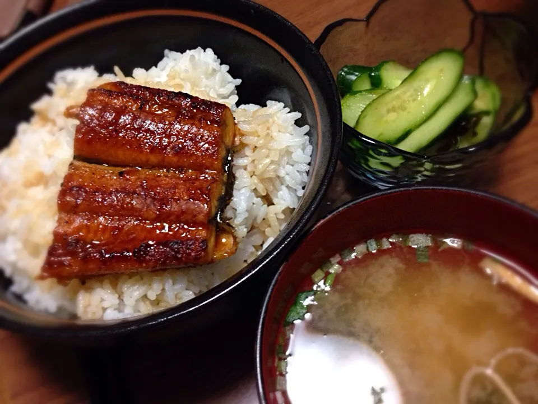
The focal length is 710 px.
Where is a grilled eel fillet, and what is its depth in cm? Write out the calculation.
Pixel: (143, 184)
Edges: (86, 277), (195, 97)
Span in pixels = √((195 - 86)² + (277 - 97)²) = 210 px
Physical span ≈ 7.8 cm
Distance = focal length · physical span / span in pixels = 710 · 7.8 / 210 = 26.4 cm
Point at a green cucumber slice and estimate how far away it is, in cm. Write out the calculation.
Pixel: (413, 98)
Edges: (366, 135), (462, 56)
Span in pixels = √((462 - 366)² + (135 - 56)²) = 124 px
Physical span ≈ 5.1 cm
Distance = focal length · physical span / span in pixels = 710 · 5.1 / 124 = 29.2 cm
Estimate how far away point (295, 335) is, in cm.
27.1
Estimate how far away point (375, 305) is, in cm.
27.4
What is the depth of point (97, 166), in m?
0.269
